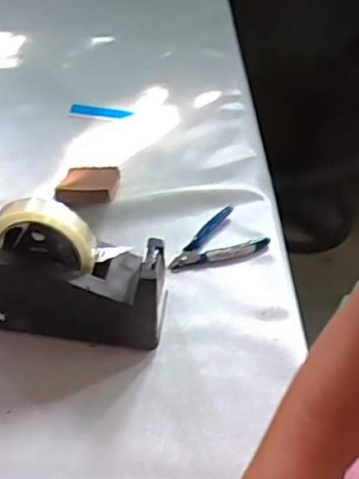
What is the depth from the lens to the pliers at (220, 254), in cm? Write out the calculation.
Opposite edges: (169, 270), (232, 207)
Physical span across the line of sight ≈ 10.2 cm
Span in pixels = √((232 - 169)² + (270 - 207)²) = 89 px
Focal length ≈ 590 px
Depth = focal length × physical span / span in pixels = 590 × 10.2 / 89 = 67.6 cm
